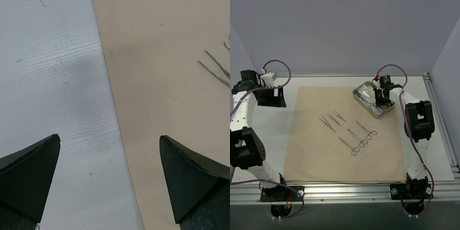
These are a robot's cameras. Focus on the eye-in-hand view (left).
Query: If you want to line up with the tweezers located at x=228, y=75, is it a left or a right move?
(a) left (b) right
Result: b
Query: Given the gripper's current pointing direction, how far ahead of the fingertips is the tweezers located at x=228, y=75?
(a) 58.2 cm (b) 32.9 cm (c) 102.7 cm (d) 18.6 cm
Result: d
